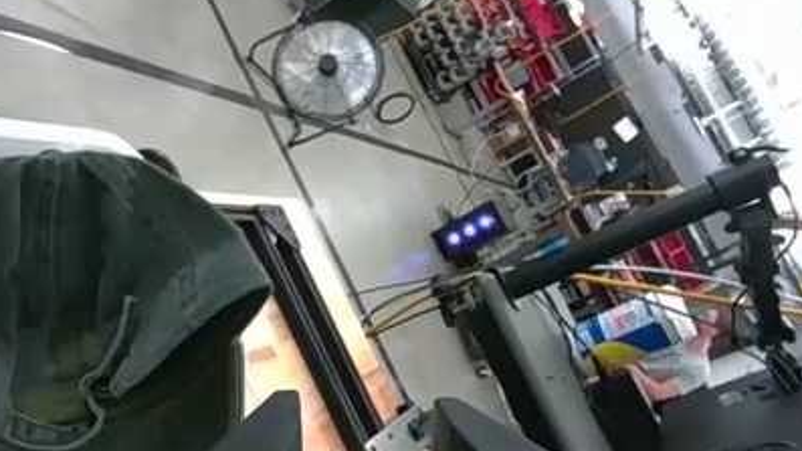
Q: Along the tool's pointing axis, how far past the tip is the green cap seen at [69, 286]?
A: 0.230 metres.
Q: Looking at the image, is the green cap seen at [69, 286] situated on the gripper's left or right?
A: Left.
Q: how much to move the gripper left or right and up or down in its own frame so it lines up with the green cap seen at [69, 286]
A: Left by 0.141 metres, down by 0.050 metres.
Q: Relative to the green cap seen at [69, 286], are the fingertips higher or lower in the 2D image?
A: Lower.
